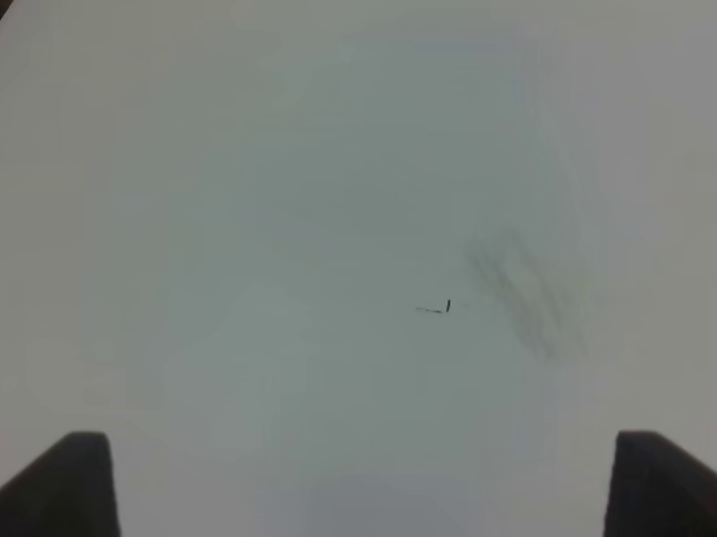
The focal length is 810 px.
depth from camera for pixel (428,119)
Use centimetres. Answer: Roughly 48.1 centimetres from the viewpoint.
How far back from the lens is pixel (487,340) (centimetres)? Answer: About 40.3 centimetres from the camera.
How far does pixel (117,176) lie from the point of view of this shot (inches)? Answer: It's about 17.6 inches away.
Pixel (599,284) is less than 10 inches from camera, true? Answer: no
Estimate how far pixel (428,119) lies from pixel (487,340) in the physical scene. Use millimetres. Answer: It's about 147 millimetres.
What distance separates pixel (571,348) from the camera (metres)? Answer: About 0.402 metres.
